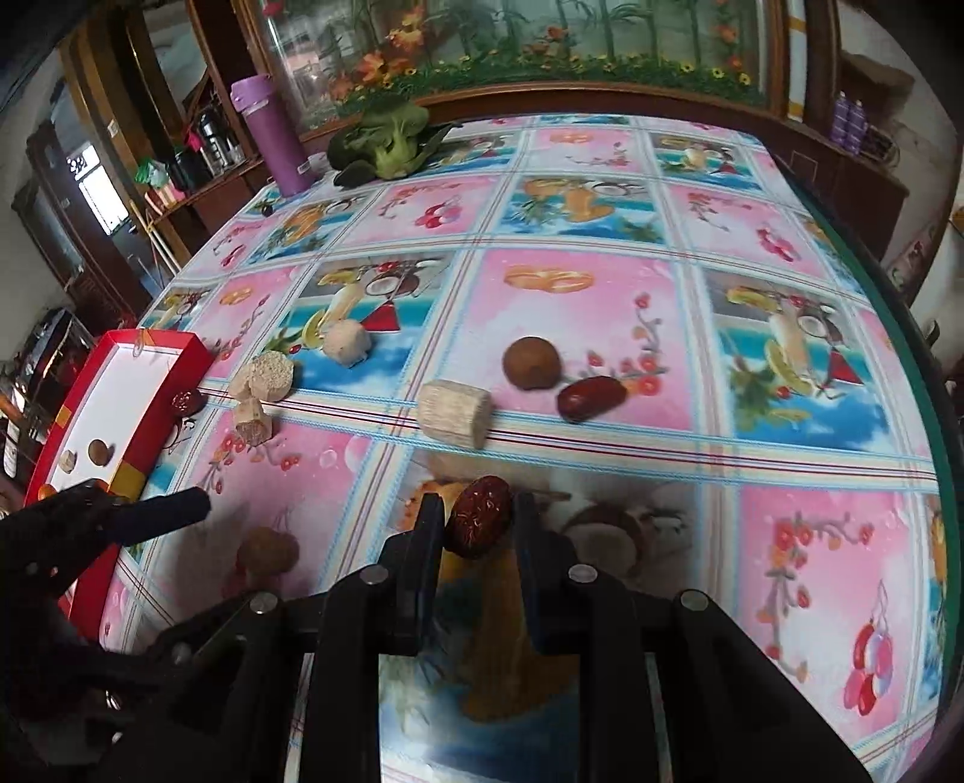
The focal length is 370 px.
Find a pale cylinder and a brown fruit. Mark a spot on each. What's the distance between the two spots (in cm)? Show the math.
Pale cylinder: at (455, 415), depth: about 14.2 cm
Brown fruit: at (532, 362), depth: about 15.6 cm
Gap across the image: about 3.8 cm
Depth gap = 15.6 - 14.2 = 1.4 cm
Total distance = sqrt(gap across the image^2 + depth gap^2) = sqrt(3.8^2 + 1.4^2) = 4.0 cm
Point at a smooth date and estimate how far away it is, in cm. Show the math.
Location: (592, 398)
Opposite edges: (582, 378), (599, 415)
Size in pixels = sqrt((599 - 582)^2 + (415 - 378)^2) = 41 px
Actual size: about 1.7 cm
Distance from the camera = focal length * actual size / size in pixels = 370 * 1.7 / 41 = 15.3 cm
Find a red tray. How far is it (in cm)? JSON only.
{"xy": [175, 374], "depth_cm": 20.4}
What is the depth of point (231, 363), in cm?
23.2
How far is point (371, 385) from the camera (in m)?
0.189
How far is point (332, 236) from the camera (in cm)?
30.9
